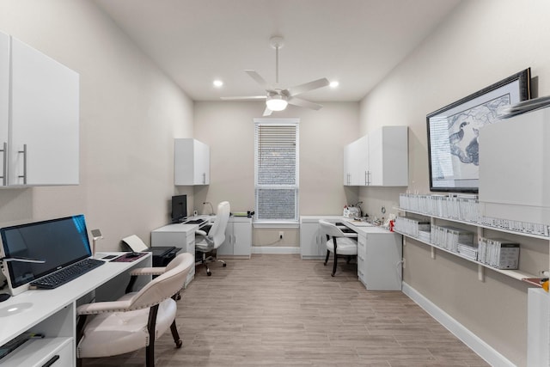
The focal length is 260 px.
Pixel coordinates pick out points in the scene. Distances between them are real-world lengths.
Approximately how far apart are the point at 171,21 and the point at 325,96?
3101 mm

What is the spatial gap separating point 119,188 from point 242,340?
2035 mm

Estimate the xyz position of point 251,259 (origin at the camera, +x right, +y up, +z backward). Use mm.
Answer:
(-450, -1456, -4871)

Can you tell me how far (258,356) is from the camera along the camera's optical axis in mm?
2172

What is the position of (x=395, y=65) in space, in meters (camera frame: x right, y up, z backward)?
(1.75, 1.71, -3.72)

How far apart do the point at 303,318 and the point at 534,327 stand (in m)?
2.07

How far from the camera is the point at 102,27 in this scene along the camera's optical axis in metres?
2.55

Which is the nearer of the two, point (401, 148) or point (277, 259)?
point (401, 148)

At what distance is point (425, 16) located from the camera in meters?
2.63

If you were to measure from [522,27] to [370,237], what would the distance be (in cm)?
259

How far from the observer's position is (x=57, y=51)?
2.02 meters

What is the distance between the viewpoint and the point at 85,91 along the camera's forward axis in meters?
2.31

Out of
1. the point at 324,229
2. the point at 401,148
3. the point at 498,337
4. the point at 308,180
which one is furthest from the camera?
the point at 308,180

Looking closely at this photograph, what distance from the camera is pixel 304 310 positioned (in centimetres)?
295

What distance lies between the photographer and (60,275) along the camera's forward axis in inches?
69.6

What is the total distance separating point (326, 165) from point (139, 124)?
11.6 feet

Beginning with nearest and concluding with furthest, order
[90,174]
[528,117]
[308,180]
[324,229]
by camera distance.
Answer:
[528,117], [90,174], [324,229], [308,180]

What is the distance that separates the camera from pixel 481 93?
2100mm

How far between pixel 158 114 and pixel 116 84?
101 cm

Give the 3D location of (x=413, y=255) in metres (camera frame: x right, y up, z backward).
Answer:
(1.77, -0.92, -3.26)

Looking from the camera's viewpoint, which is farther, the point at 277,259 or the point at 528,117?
the point at 277,259

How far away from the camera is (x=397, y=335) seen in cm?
247
